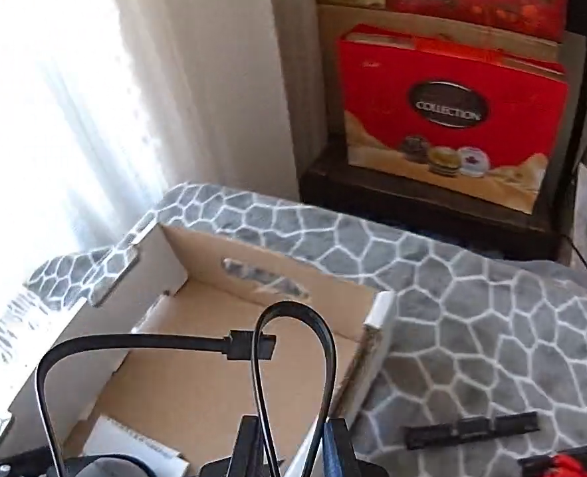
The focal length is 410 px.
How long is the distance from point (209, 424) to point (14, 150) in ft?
1.27

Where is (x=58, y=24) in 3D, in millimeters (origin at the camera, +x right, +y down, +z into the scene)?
(-221, -221, 311)

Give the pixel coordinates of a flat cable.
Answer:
[329,368]

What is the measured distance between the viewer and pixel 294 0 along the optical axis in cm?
58.1

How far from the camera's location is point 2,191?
40.2 centimetres

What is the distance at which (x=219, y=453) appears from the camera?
0.23 meters

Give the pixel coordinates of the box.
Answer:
(195, 360)

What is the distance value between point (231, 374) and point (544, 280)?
0.25 m

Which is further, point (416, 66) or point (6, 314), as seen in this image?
point (416, 66)

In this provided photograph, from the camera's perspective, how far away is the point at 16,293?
1.408 ft

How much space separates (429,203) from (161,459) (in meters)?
0.54

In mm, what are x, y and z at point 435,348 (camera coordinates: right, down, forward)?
(95, 70, 254)

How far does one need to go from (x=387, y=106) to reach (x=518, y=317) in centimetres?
41.5

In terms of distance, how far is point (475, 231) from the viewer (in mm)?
614

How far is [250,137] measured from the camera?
0.56 m

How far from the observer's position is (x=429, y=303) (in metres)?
0.28

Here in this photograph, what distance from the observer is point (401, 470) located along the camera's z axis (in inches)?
7.91

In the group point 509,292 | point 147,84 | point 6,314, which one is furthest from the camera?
point 6,314

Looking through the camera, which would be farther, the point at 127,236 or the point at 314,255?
the point at 127,236
